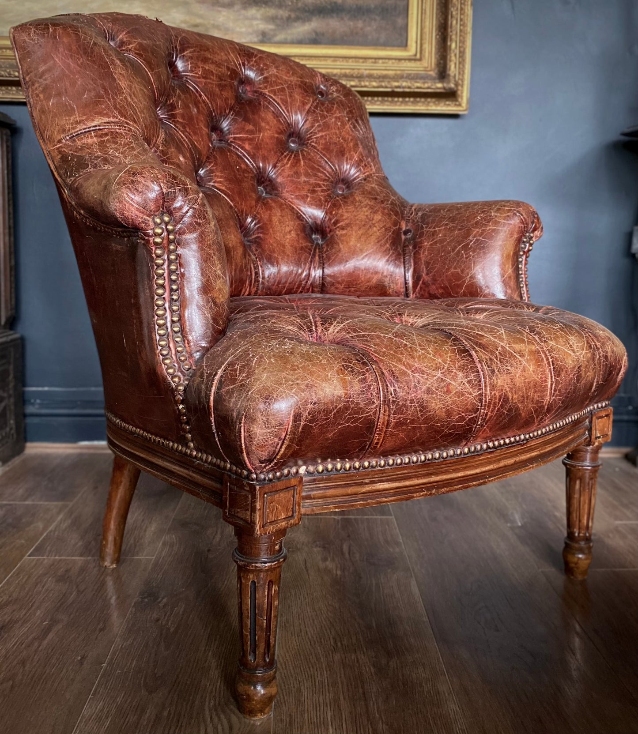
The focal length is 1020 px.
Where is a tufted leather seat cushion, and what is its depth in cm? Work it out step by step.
Position in the image: (392, 377)
Edges: (186, 395), (624, 357)
Span in the image = √((624 - 186)² + (395 - 357)²) = 440 px
Real span ≈ 49.8 cm
Distance from the camera = focal length · real span / span in the image = 1020 · 49.8 / 440 = 115.4 cm
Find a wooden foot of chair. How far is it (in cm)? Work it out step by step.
Position in the image: (258, 619)
Edges: (254, 718), (261, 536)
Span in the image = √((261 - 254)² + (718 - 536)²) = 182 px
Real span ≈ 20.7 cm
Distance from the camera = focal length · real span / span in the image = 1020 · 20.7 / 182 = 116.0 cm
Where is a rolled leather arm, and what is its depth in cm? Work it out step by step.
Position in the image: (189, 235)
Edges: (114, 167), (227, 320)
Span in the image = √((227 - 114)² + (320 - 167)²) = 190 px
Real span ≈ 22.0 cm
Distance from the camera = focal length · real span / span in the image = 1020 · 22.0 / 190 = 118.1 cm
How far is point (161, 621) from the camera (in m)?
1.389
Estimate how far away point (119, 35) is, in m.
1.462
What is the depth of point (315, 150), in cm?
171.4
